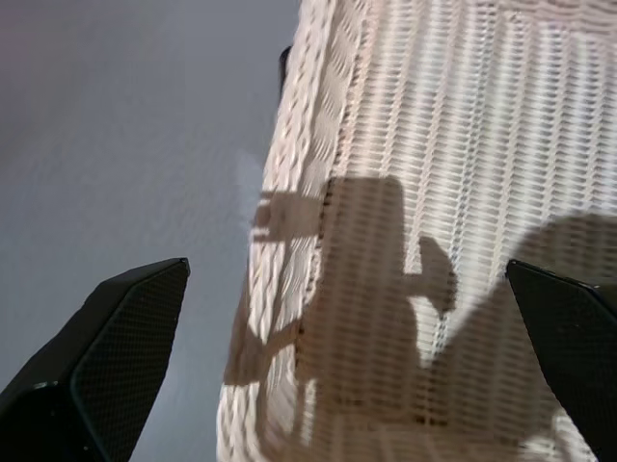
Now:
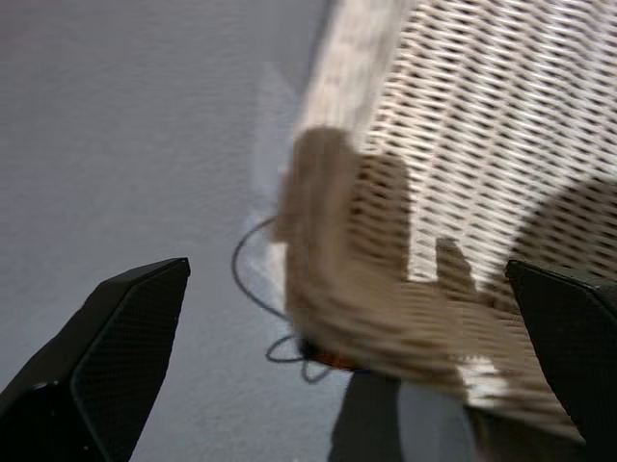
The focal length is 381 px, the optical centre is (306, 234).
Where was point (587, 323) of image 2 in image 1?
on the gripper
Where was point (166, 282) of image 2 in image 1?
on the gripper
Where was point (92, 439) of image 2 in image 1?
on the gripper
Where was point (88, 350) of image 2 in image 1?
on the gripper
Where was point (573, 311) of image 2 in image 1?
on the gripper
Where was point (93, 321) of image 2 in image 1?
on the gripper
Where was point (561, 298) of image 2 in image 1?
on the gripper
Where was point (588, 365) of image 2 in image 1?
on the gripper
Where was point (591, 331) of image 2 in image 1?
on the gripper
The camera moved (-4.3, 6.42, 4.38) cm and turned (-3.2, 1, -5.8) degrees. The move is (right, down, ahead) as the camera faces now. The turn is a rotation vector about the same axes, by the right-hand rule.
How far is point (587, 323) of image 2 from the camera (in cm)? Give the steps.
In image 1: it moves with the camera, so can't triangulate
Estimated depth ≈ 7.6 cm
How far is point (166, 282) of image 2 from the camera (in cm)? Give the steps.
In image 1: it moves with the camera, so can't triangulate
Estimated depth ≈ 9.3 cm
